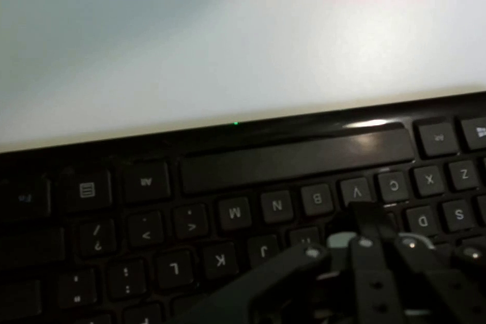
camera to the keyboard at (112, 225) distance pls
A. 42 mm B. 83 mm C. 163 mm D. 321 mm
C
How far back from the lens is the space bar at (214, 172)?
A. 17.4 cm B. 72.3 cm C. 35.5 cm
A
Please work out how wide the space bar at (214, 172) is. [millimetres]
17 mm
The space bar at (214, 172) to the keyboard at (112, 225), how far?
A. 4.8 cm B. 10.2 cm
A
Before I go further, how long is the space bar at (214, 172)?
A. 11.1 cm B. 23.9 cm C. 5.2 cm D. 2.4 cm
A
